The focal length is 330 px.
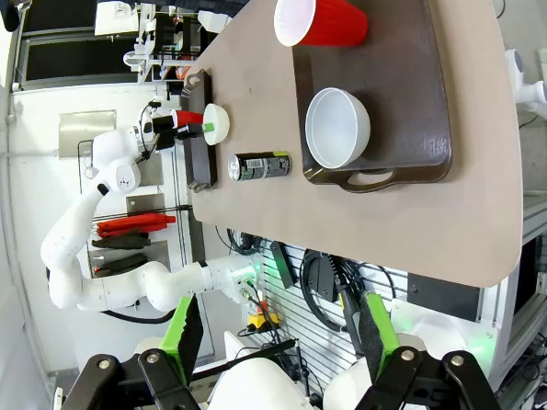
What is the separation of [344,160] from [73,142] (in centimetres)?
438.4

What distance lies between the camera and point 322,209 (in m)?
0.584

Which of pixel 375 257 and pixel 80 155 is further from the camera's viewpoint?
pixel 80 155

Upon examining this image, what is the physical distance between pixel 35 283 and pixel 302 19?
473.5cm

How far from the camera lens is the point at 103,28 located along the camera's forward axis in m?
2.468

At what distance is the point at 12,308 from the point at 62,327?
2.753 feet

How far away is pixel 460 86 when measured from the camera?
0.323 meters

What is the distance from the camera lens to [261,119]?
73.7cm

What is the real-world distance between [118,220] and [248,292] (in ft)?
11.474

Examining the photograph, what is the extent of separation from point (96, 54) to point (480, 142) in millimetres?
4871

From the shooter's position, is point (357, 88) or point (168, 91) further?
point (168, 91)

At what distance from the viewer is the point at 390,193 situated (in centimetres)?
44.4

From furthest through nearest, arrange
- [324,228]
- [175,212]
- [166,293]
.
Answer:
[175,212] > [166,293] > [324,228]

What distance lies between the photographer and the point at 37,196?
142.23 inches

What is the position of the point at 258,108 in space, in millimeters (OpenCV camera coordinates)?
(-34, -220, 742)

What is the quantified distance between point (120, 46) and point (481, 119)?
486.8 centimetres

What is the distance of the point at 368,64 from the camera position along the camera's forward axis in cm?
44.0

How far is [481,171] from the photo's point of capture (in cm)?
31.7

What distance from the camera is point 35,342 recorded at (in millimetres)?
3488

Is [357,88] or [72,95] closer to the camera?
[357,88]

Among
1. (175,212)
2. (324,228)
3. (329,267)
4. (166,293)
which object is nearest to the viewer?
(324,228)

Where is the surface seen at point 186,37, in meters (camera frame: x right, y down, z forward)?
(-0.880, -1.696, 3.006)

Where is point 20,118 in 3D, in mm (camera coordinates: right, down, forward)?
(-3356, -1176, 3434)
